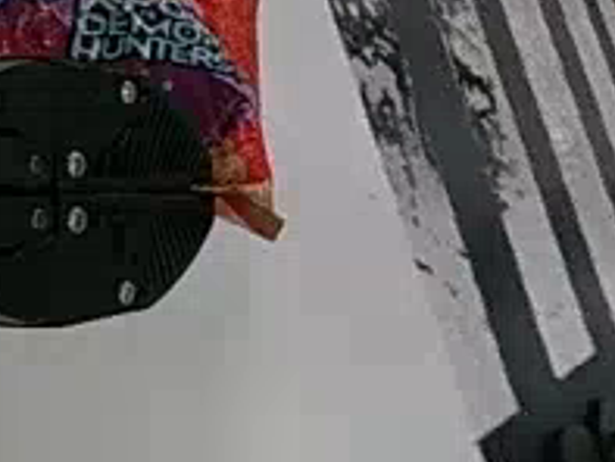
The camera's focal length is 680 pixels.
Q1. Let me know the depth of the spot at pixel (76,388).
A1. Around 33.2 cm

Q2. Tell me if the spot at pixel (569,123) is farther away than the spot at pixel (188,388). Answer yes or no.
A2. Yes

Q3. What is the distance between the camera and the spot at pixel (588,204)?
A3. Around 301.7 cm

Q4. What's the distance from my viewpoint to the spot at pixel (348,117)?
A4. Around 54.4 cm

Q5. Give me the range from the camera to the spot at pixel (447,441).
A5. Around 50.7 cm

